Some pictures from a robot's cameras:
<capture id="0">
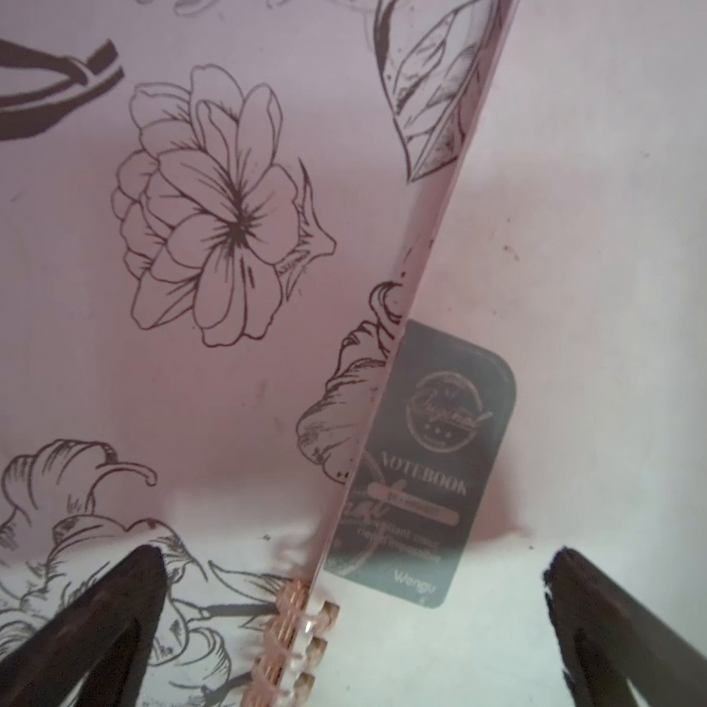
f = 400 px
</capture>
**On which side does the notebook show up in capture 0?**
left

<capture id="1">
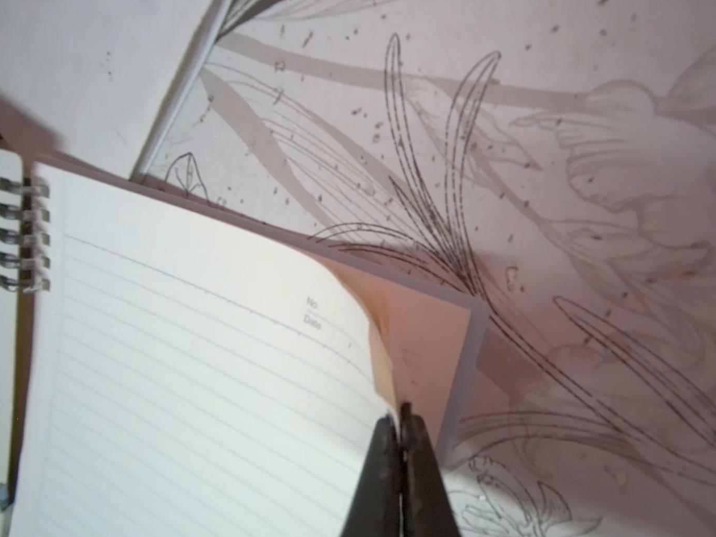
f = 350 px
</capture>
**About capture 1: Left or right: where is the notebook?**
left

